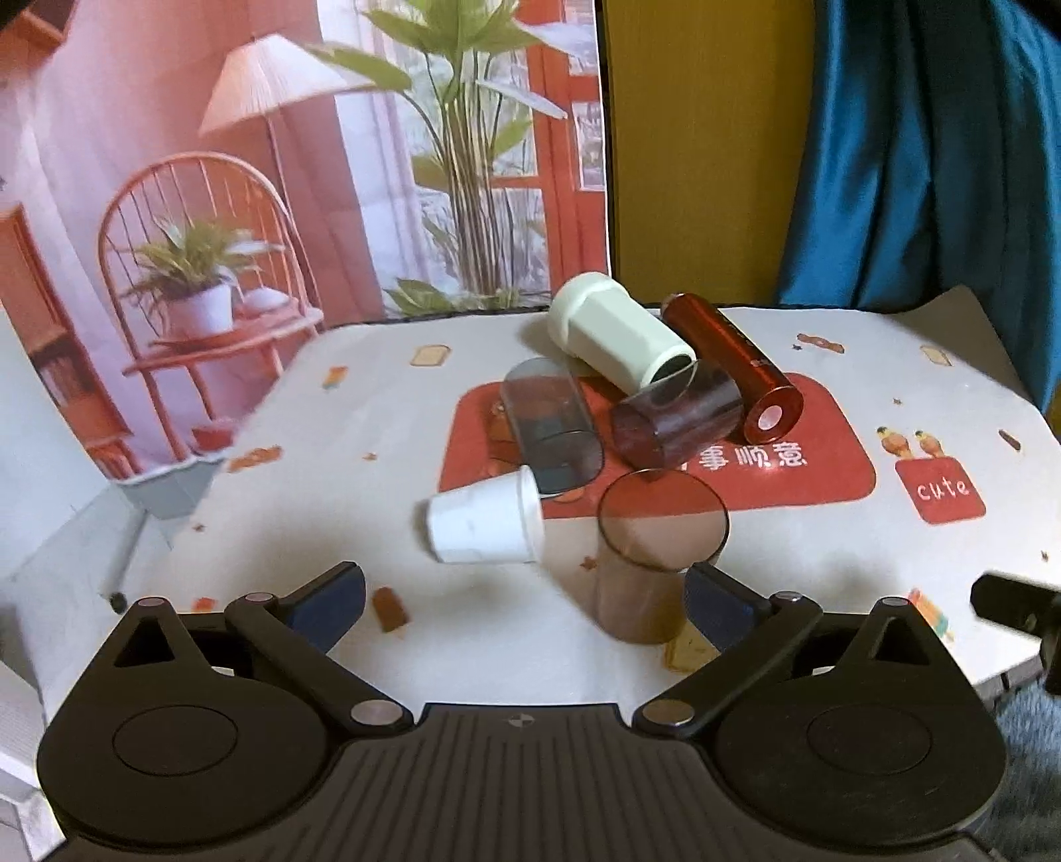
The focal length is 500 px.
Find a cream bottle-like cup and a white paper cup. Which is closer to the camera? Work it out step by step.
Cream bottle-like cup: pixel (617, 335), depth ≈ 40.4 cm
White paper cup: pixel (485, 521), depth ≈ 29.1 cm
Depths: 29.1 < 40.4
Closer to the camera: white paper cup
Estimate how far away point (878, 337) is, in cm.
48.7
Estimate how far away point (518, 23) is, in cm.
47.6
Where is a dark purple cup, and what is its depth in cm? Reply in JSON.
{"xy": [677, 418], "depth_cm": 33.6}
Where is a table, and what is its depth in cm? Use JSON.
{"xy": [863, 597], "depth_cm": 26.4}
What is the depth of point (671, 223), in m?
0.628
